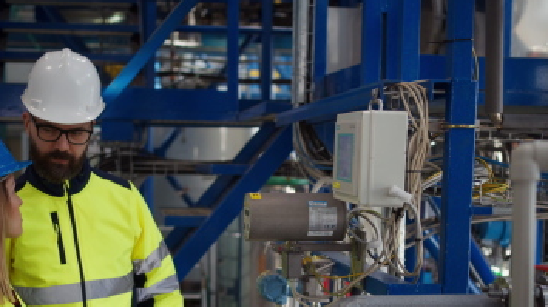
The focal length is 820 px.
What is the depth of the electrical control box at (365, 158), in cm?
253.7
